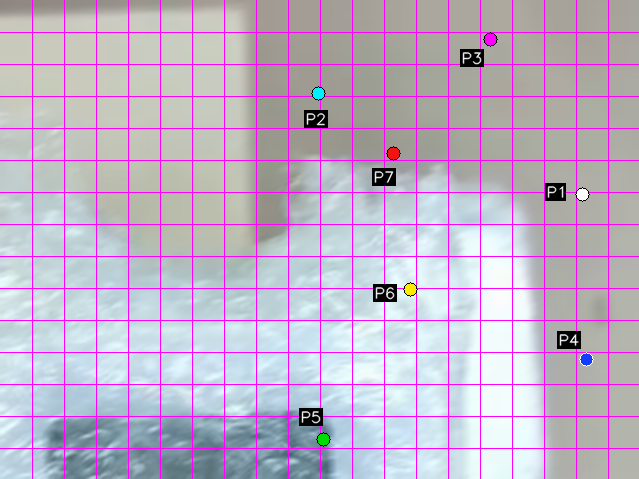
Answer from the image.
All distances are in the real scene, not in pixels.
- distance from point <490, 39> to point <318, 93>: 10.4 centimeters
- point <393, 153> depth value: 46.7 centimeters
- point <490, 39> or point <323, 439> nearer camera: point <323, 439>
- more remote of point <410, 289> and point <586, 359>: point <586, 359>
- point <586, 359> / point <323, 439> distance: 40.3 centimeters
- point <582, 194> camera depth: 48.5 centimeters
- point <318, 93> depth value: 46.0 centimeters
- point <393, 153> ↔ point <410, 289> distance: 35.2 centimeters
